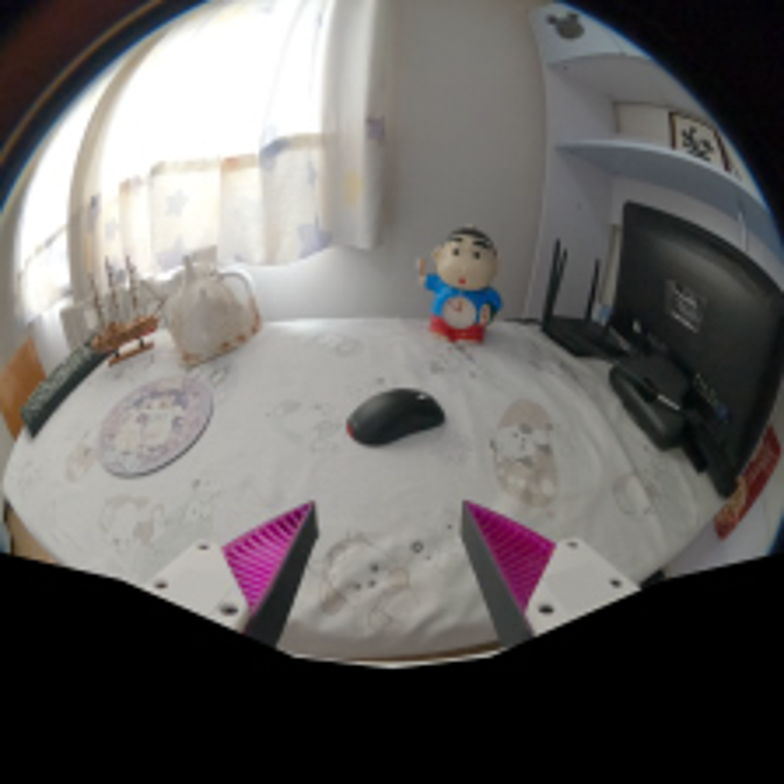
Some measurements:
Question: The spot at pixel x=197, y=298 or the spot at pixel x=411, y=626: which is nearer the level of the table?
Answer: the spot at pixel x=411, y=626

